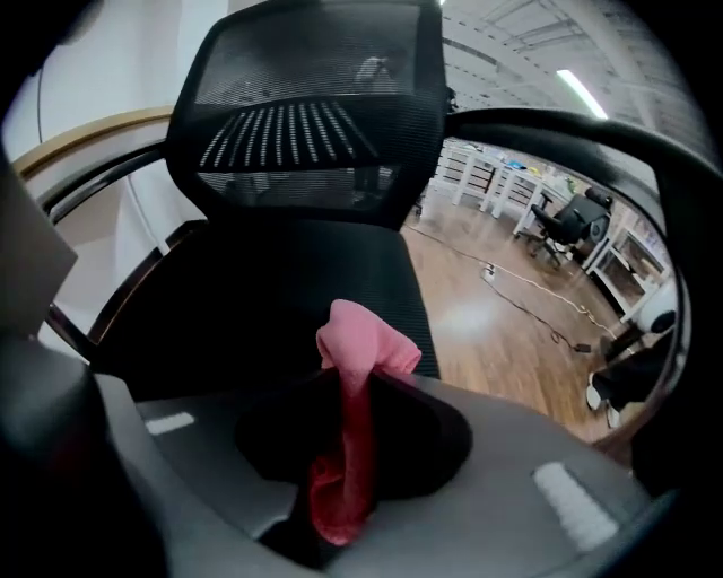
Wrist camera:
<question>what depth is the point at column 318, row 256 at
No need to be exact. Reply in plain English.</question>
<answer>25 cm, roughly.</answer>
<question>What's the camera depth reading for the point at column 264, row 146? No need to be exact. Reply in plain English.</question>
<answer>About 21 cm from the camera.</answer>
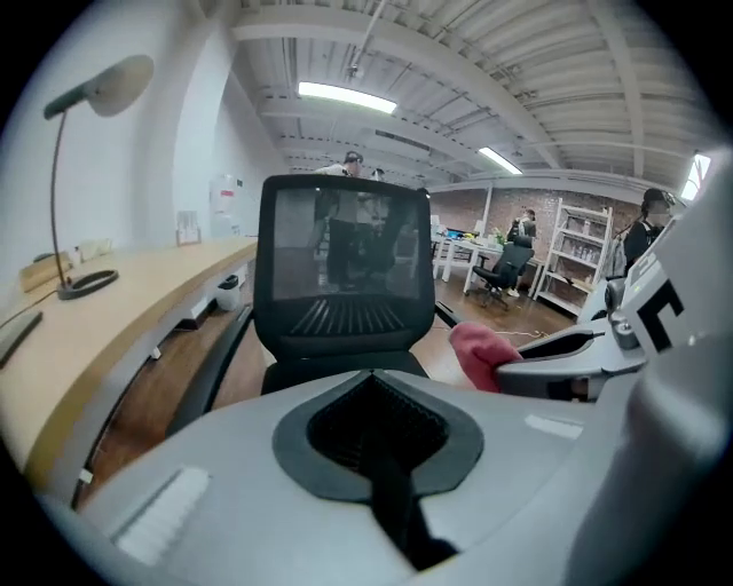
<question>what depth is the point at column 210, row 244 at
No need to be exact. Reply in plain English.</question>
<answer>52 cm, roughly.</answer>
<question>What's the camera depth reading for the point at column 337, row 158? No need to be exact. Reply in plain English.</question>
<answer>About 395 cm from the camera.</answer>
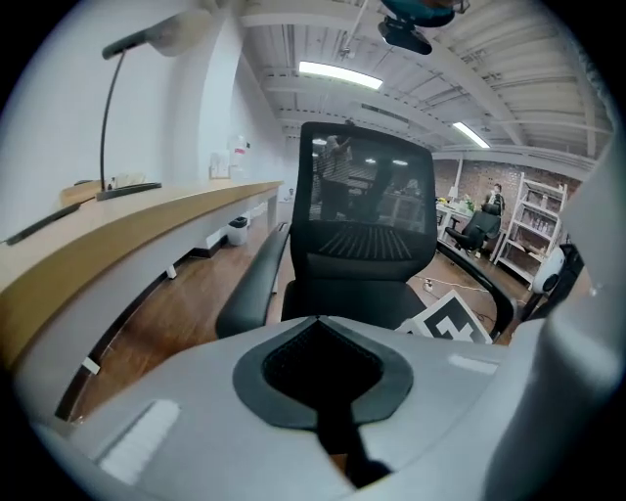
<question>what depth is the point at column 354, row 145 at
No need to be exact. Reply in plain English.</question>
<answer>41 cm, roughly.</answer>
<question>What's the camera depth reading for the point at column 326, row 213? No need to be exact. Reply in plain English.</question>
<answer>About 41 cm from the camera.</answer>
